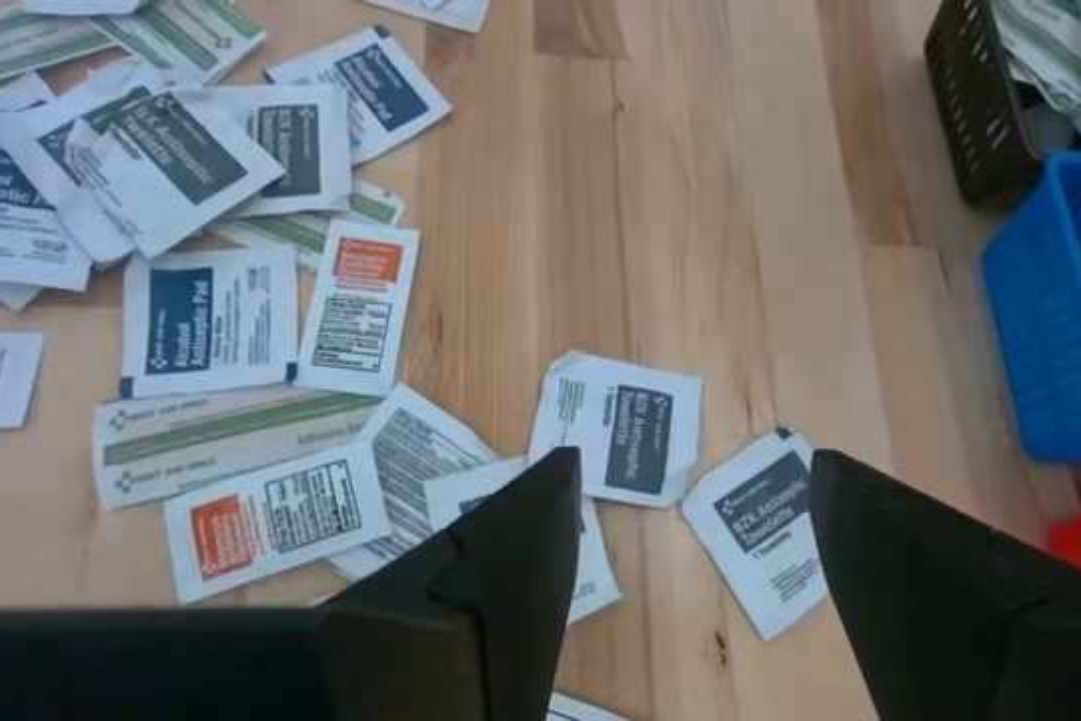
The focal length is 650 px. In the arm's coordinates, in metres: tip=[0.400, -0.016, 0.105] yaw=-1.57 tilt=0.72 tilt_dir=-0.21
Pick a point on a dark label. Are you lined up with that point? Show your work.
Dark label: pixel (765, 501)
Going straight down, the gripper lands at: (605, 531)
Error right in the picture ≈ 0.056 m
Error up in the picture ≈ 0.011 m
Picture right, in the arm's axes = (cos(yaw), sin(yaw)) = (cos(-1.57), sin(-1.57)) = (0.001, -1.000)
Picture up, in the arm's axes = (-sin(yaw), cos(yaw)) = (1.000, 0.001)
Move = error right × picture right + error up × picture up = 0.056 × (0.001, -1.000) + 0.011 × (1.000, 0.001) = (0.011, -0.056) m
Goal = tip + move = (0.400, -0.016) + (0.011, -0.056) = (0.411, -0.072) m
Distance to move = √(0.011² + (-0.056)²) = 0.057 m
Lined up (within 0.02 m)? 0.057 ≥ 0.02, so no
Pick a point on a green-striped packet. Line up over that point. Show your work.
Green-striped packet: pixel (179, 441)
Going straight down, the gripper lands at: (605, 531)
Error right in the picture ≈ -0.134 m
Error up in the picture ≈ 0.024 m
Picture right, in the arm's axes = (cos(yaw), sin(yaw)) = (cos(-1.57), sin(-1.57)) = (0.001, -1.000)
Picture up, in the arm's axes = (-sin(yaw), cos(yaw)) = (1.000, 0.001)
Move = error right × picture right + error up × picture up = -0.134 × (0.001, -1.000) + 0.024 × (1.000, 0.001) = (0.024, 0.134) m
Goal = tip + move = (0.400, -0.016) + (0.024, 0.134) = (0.424, 0.118) m
Distance to move = √(0.024² + 0.134²) = 0.136 m
Lined up before the move (within 0.02 m)? 0.136 ≥ 0.02, so no
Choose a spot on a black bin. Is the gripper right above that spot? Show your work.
Black bin: pixel (997, 161)
Going straight down, the gripper lands at: (605, 531)
Error right in the picture ≈ 0.147 m
Error up in the picture ≈ 0.140 m
Picture right, in the arm's axes = (cos(yaw), sin(yaw)) = (cos(-1.57), sin(-1.57)) = (0.001, -1.000)
Picture up, in the arm's axes = (-sin(yaw), cos(yaw)) = (1.000, 0.001)
Move = error right × picture right + error up × picture up = 0.147 × (0.001, -1.000) + 0.140 × (1.000, 0.001) = (0.140, -0.147) m
Goal = tip + move = (0.400, -0.016) + (0.140, -0.147) = (0.540, -0.163) m
Distance to move = √(0.140² + (-0.147)²) = 0.203 m
Lined up (within 0.02 m)? 0.203 ≥ 0.02, so no
